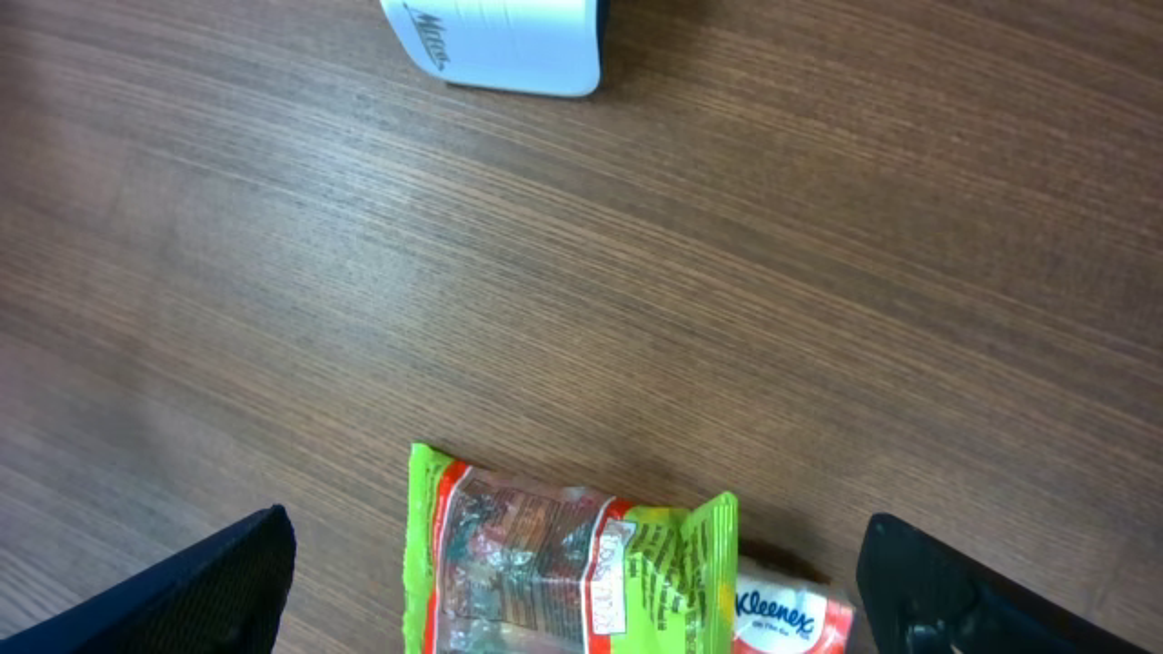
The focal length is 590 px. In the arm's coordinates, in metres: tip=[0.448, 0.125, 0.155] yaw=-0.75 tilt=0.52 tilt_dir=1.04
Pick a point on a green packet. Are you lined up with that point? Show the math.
Green packet: at (555, 571)
Going straight down, the gripper lands at: (623, 435)
Offset right in the picture ≈ -0.023 m
Offset up in the picture ≈ -0.046 m
Picture right, in the arm's axes = (cos(yaw), sin(yaw)) = (cos(-0.75), sin(-0.75)) = (0.732, -0.682)
Picture up, in the arm's axes = (-sin(yaw), cos(yaw)) = (0.682, 0.732)
Move = offset right * picture right + offset up * picture up = -0.023 * (0.732, -0.682) + (-0.046) * (0.682, 0.732) = (-0.048, -0.018) m
Goal = tip + move = (0.448, 0.125) + (-0.048, -0.018) = (0.400, 0.107) m
Length of the move = sqrt((-0.048)^2 + (-0.018)^2) = 0.051 m
Lined up (within 0.02 m)? 0.051 >= 0.02, so no
